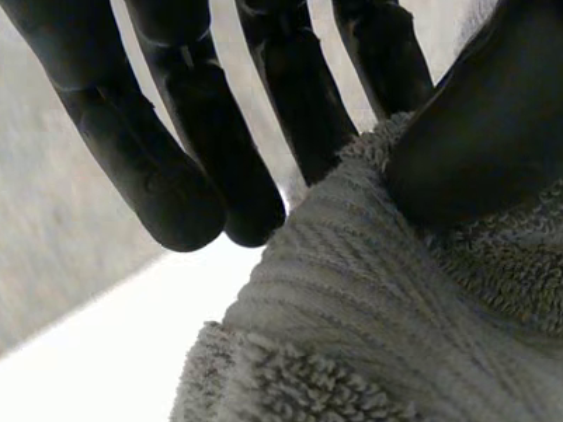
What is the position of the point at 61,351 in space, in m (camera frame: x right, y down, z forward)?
(-0.204, 0.131, 0.528)

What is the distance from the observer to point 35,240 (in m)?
0.622

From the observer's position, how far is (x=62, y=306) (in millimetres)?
637

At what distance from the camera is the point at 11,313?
2.040 ft

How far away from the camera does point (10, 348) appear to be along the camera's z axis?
0.623 meters

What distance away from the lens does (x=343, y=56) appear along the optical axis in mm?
720

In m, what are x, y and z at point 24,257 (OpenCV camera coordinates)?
(-0.274, 0.051, 0.620)

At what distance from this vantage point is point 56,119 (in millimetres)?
618

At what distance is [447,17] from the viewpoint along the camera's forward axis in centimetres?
76.6

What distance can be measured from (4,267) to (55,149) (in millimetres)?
136

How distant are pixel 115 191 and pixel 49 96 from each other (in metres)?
0.118

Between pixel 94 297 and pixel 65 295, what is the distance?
3.1 centimetres

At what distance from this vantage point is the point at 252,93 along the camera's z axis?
0.686 meters

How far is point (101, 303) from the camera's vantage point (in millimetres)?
609

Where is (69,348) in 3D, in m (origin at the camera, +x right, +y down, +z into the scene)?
(-0.193, 0.127, 0.519)
